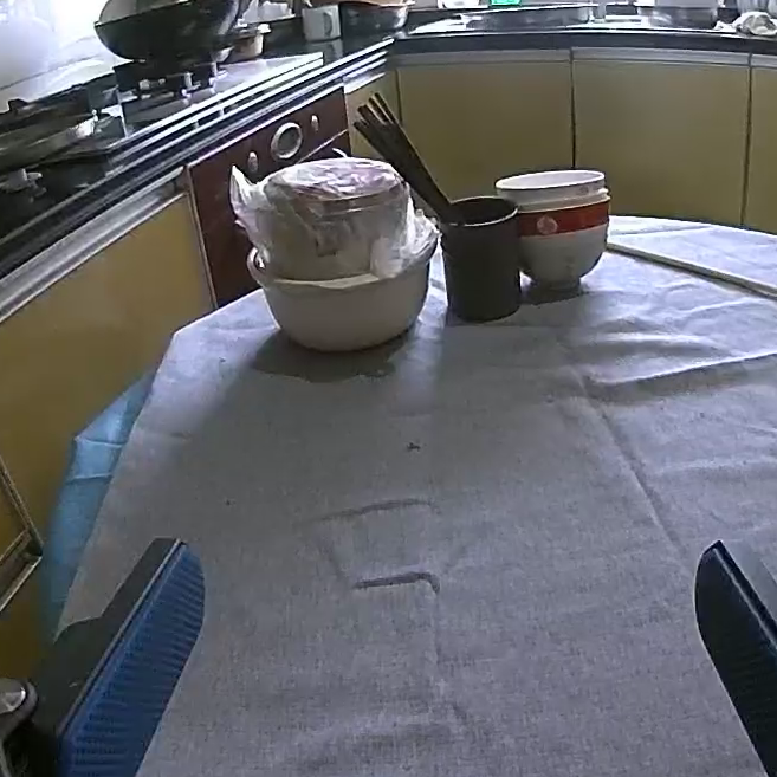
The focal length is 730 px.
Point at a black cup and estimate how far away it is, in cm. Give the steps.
Position in the image: (481, 250)
Edge pixels: (477, 197), (486, 321)
Apparent span = √((486 - 477)² + (321 - 197)²) = 124 px
Real span ≈ 12.7 cm
Depth = focal length × real span / apparent span = 730 × 12.7 / 124 = 74.8 cm
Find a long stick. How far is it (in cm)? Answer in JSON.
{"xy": [757, 286], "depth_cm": 73.5}
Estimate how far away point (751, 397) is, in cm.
56.7
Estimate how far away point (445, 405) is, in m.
0.594
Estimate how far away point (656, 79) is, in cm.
158.0
